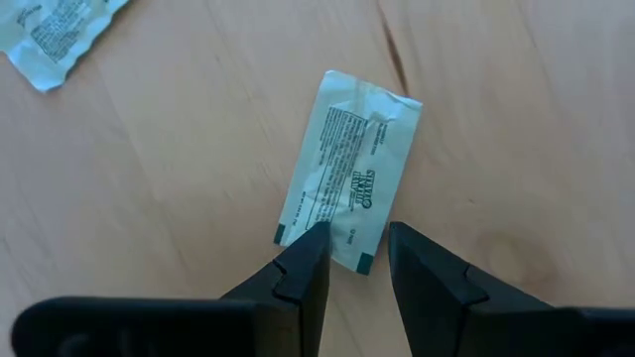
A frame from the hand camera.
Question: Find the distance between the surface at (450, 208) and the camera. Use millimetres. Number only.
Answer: 107

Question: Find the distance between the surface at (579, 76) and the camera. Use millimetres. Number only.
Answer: 102

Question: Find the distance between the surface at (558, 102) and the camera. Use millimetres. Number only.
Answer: 103

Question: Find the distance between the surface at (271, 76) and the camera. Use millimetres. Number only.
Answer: 108

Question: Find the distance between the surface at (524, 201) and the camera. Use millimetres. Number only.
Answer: 105

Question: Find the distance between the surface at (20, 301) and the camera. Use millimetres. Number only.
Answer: 119

